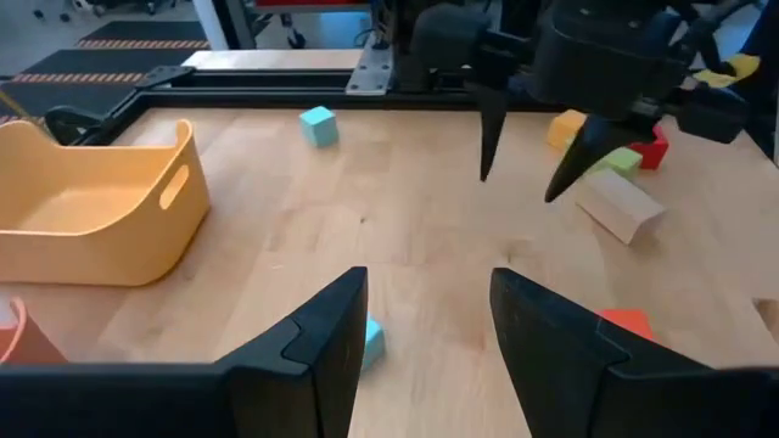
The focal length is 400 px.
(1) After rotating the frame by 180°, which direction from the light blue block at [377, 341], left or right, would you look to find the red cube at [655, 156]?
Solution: left
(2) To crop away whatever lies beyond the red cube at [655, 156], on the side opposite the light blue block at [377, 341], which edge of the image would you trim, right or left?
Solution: right
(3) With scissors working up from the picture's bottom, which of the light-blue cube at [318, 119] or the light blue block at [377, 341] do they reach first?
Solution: the light blue block
